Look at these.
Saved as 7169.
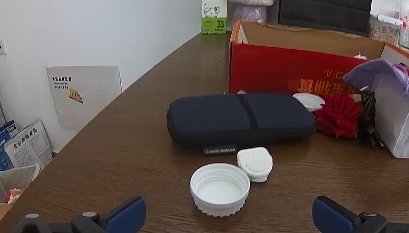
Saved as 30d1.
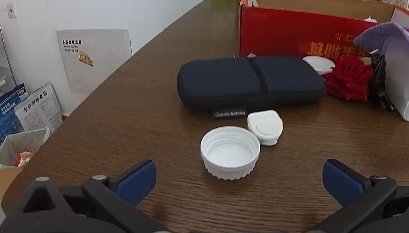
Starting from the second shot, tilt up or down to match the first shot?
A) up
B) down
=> A
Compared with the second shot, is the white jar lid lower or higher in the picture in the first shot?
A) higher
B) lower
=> B
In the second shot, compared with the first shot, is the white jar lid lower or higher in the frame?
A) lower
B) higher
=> B
